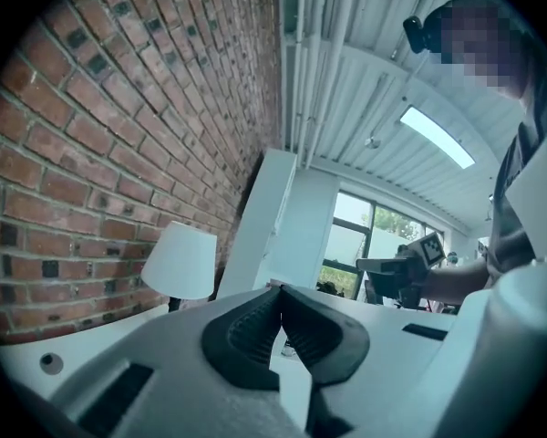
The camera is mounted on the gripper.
Query: So how far away from us is the lamp located at (180, 262) in this picture?
Result: About 29.2 cm
Query: Along the camera's depth axis, how much farther is pixel (348, 152) than pixel (223, 263)?
Result: About 96.5 cm
Query: What's the camera's distance to pixel (311, 271)?
Result: About 211.1 cm
Query: Figure out whether pixel (256, 139) or pixel (230, 161) is nearer the camera.
Result: Pixel (230, 161)
